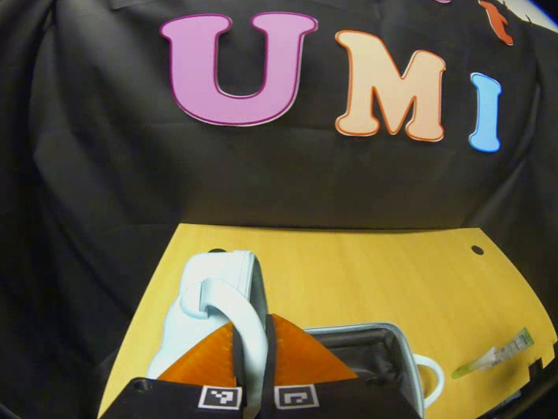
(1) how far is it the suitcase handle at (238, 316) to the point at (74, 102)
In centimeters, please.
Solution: Approximately 65.7 centimeters.
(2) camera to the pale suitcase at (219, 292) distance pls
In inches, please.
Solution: Roughly 5.0 inches from the viewpoint.
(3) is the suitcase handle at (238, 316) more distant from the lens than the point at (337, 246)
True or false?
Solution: False.
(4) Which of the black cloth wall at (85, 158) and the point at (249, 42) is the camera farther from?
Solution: The black cloth wall at (85, 158) is the farther one.
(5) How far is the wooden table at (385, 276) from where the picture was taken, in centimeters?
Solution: About 57.7 centimeters.
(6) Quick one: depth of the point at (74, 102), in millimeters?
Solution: 406 millimeters, roughly.
